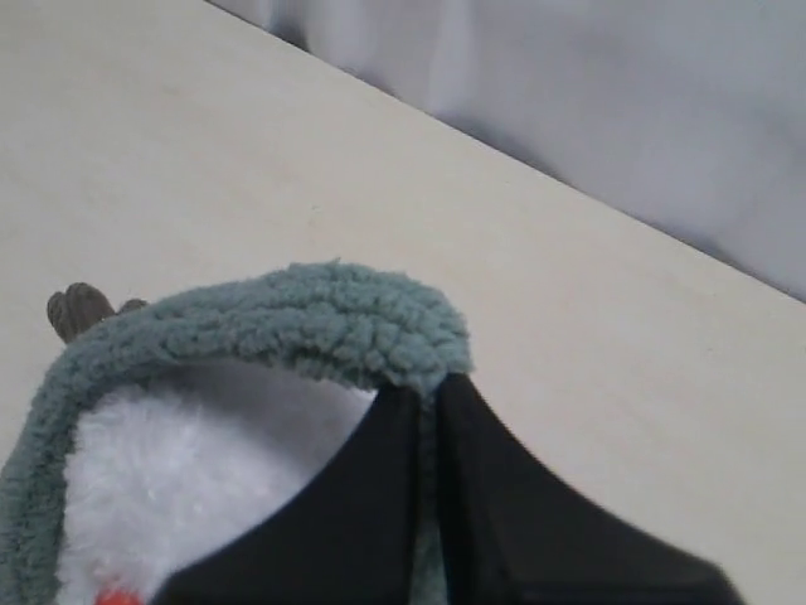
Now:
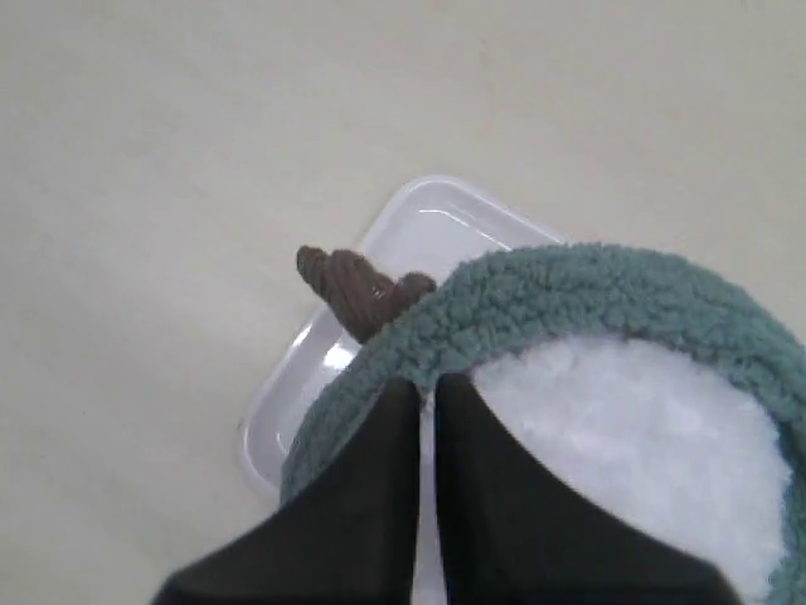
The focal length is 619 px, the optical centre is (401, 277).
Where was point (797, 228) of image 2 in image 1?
[563, 384]
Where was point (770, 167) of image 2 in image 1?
[543, 332]
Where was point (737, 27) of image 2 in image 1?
[525, 226]
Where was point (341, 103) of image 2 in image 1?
[183, 237]
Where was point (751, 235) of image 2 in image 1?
[523, 384]
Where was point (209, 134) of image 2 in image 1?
[49, 245]
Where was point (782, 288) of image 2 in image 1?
[547, 432]
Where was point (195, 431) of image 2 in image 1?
out of view
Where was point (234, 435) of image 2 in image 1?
out of view
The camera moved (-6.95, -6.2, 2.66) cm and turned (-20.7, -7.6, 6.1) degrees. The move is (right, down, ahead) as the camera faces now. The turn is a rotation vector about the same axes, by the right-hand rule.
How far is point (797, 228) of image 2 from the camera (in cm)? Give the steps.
Match in image 1: (563, 384)
Lens distortion: small
Without the rotation = (563, 384) rotated by (20.7, 7.6, -6.1) degrees = (656, 134)
Parallax in x = 656 − 797 = -141 px
Pixels from centre = 656 − 401 = 255 px
Depth = (focal length × move right − pixels from centre × move ahead) / parallax = (619 × (-6.95) − 255 × 2.66) / (-141) = (-4302.05 − 678.3) / (-141) = -4980.35 / (-141) = 35.3 cm
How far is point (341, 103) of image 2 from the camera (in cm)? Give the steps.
Match in image 1: (183, 237)
Lens distortion: small
Without the rotation = (183, 237) rotated by (20.7, 7.6, -6.1) degrees = (242, 24)
Parallax in x = 242 − 341 = -99 px
Pixels from centre = 242 − 401 = -159 px
Depth = (focal length × move right − pixels from centre × move ahead) / parallax = (619 × (-6.95) − (-159) × 2.66) / (-99) = (-4302.05 − (-422.94)) / (-99) = -3879.11 / (-99) = 39.2 cm
